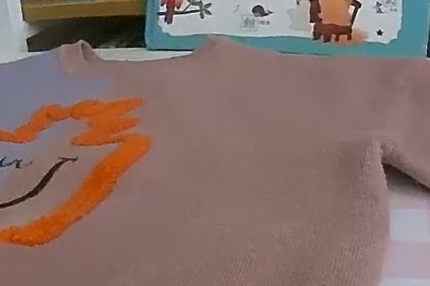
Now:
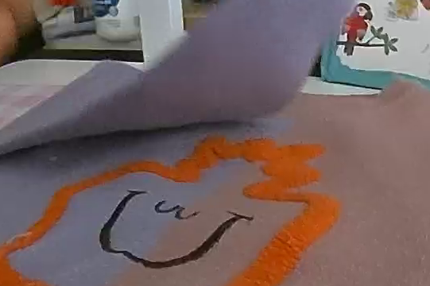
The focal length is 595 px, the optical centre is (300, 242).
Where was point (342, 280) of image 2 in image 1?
[147, 191]
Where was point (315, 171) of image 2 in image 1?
[132, 118]
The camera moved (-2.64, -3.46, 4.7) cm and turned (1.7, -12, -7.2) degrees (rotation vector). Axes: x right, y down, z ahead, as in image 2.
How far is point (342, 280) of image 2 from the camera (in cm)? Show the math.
In image 1: (147, 191)
Lens distortion: small
Without the rotation = (147, 191) rotated by (-1.7, 12, 7.2) degrees = (281, 200)
Parallax in y = 200 − 280 = -80 px
Pixels from centre = 200 − 242 = -42 px
Depth = (focal length × move down − pixels from centre × move ahead) ÷ parallax = (595 × (-3.46) − (-42) × 4.7) ÷ (-80) = (-2058.7 − (-197.4)) ÷ (-80) = -1861.3 ÷ (-80) = 23.3 cm
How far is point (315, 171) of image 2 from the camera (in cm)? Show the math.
In image 1: (132, 118)
Lens distortion: too large to triangulate
Depth by eye ≈ 31.2 cm
